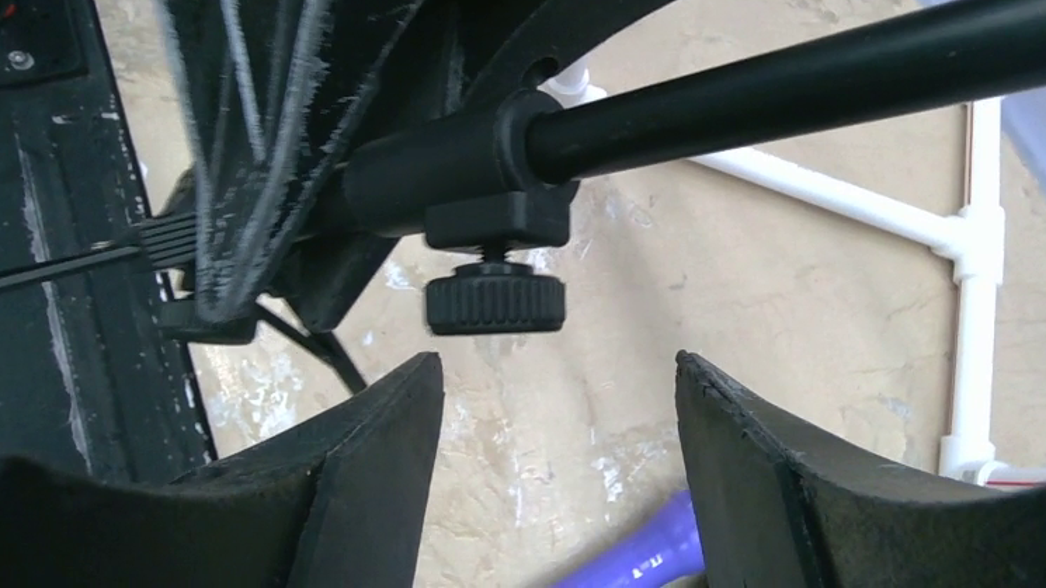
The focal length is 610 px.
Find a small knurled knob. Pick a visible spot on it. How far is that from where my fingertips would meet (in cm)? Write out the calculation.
Where the fingertips would meet: at (559, 367), depth ≈ 14.8 cm
Small knurled knob: at (496, 299), depth ≈ 8.9 cm
Ahead = object depth - fingertip depth = 8.9 - 14.8 = -5.9 cm
Right of the fingertips ≈ -0.8 cm
Down from the fingertips ≈ -2.0 cm
Straight-line distance = √(ahead² + right² + down²) = √((-5.9)² + (-0.8)² + (-2.0)²) = 6.3 cm
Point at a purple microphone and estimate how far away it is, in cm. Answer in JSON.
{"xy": [653, 559], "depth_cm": 36.7}
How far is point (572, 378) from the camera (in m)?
0.431
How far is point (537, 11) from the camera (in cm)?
11.2
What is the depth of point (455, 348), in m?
0.425
